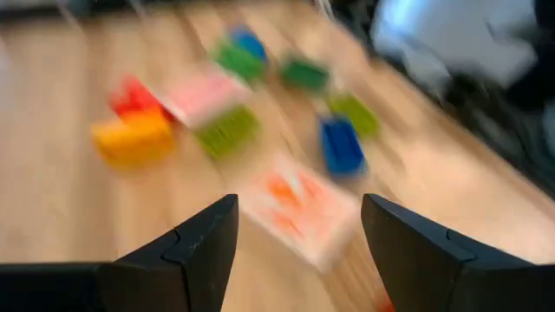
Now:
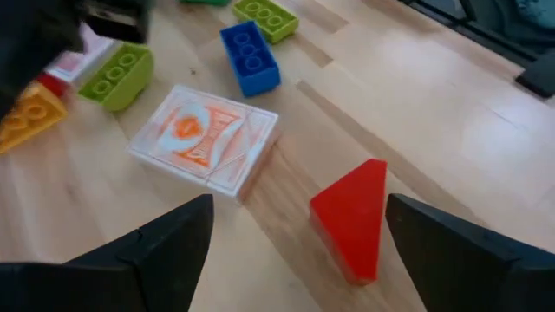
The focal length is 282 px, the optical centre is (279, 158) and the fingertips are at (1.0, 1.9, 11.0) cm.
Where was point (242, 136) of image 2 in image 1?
[326, 211]
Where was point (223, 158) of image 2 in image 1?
[309, 226]
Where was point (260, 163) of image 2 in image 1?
[337, 239]
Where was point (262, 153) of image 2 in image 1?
[341, 232]
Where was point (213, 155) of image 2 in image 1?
[301, 222]
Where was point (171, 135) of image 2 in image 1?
[267, 194]
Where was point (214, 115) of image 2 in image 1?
[305, 187]
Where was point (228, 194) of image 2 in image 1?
[308, 259]
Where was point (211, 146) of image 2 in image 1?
[300, 213]
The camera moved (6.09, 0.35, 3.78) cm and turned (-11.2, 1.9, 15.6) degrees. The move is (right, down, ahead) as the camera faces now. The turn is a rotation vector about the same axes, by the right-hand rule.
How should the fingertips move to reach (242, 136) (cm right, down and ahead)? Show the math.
Match in image 1: (326, 211)
Lens distortion: small
Without the rotation = (326, 211) rotated by (11.2, -1.9, -15.6) degrees = (321, 143)
Shift in x = 321 - 242 = 79 px
Pixels from centre = 321 - 279 = 42 px
Depth = (focal length × move right - pixels from centre × move ahead) / shift = (282 × 6.09 - 42 × 3.78) / 79 = (1717.38 - 158.76) / 79 = 1558.62 / 79 = 19.7 cm
Right of the camera = (x - centre x) × depth / focal length = (242 - 279) × 19.7 / 282 = -2.6 cm
Down from the camera = (y - centre y) × depth / focal length = (136 - 158) × 19.7 / 282 = -1.5 cm
Offset = (right, down, depth) - fingertips = (-2.6, -1.5, 19.7) - (1.0, 1.9, 11.0) = (-3.6, -3.4, 8.7) cm
Between the fingers? no
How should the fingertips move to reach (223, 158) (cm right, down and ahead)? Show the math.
Match in image 1: (309, 226)
Lens distortion: small
Without the rotation = (309, 226) rotated by (11.2, -1.9, -15.6) degrees = (308, 161)
Shift in x = 308 - 223 = 85 px
Pixels from centre = 308 - 279 = 29 px
Depth = (focal length × move right - pixels from centre × move ahead) / shift = (282 × 6.09 - 29 × 3.78) / 85 = (1717.38 - 109.62) / 85 = 1607.76 / 85 = 18.9 cm
Right of the camera = (x - centre x) × depth / focal length = (223 - 279) × 18.9 / 282 = -3.8 cm
Down from the camera = (y - centre y) × depth / focal length = (158 - 158) × 18.9 / 282 = 0.0 cm
Offset = (right, down, depth) - fingertips = (-3.8, 0.0, 18.9) - (1.0, 1.9, 11.0) = (-4.8, -1.9, 7.9) cm
Between the fingers? no
